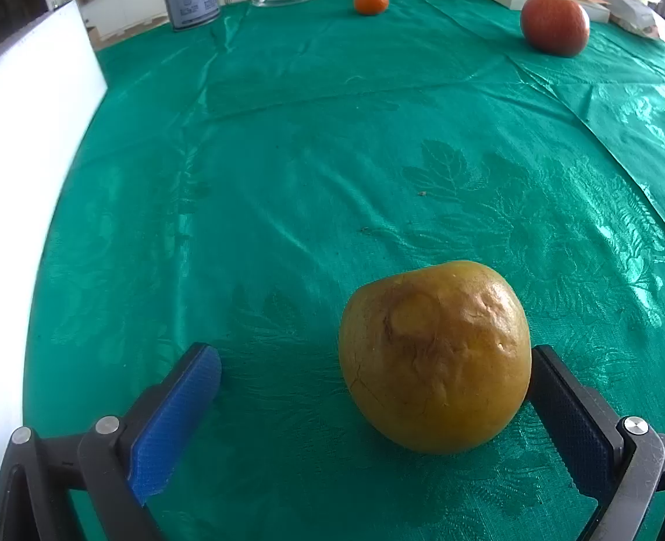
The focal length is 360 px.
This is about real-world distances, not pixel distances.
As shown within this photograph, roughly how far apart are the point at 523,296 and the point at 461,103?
13.1 centimetres

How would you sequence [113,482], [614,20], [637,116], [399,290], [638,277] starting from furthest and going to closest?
[614,20], [637,116], [638,277], [399,290], [113,482]

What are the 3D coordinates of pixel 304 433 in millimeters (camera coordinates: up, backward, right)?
(-51, -104, -10)

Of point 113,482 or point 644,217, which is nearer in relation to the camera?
point 113,482

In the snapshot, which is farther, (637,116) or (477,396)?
(637,116)

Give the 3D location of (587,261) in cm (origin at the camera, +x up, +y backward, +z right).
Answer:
(0.2, -12.5, 10.8)

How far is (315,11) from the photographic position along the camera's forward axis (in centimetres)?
30.4

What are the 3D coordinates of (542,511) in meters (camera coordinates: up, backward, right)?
(-0.078, -0.080, 0.062)

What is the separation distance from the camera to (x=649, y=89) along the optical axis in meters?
0.209

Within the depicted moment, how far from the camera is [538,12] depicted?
21.1cm

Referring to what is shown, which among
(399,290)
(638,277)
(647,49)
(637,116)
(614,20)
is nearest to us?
(399,290)

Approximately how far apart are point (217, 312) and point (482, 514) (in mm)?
113

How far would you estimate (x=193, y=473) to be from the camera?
0.098 metres

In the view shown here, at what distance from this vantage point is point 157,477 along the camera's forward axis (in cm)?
7.0

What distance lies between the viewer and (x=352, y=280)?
0.132 meters

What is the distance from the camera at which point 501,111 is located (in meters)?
0.184

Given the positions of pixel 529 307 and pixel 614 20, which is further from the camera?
pixel 614 20

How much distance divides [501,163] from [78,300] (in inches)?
8.46

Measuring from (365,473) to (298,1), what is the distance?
0.440 m

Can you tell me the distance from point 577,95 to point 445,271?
0.750 ft

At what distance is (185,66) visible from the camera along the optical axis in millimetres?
253

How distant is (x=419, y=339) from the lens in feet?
0.252

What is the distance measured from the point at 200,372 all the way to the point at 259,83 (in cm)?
19.5
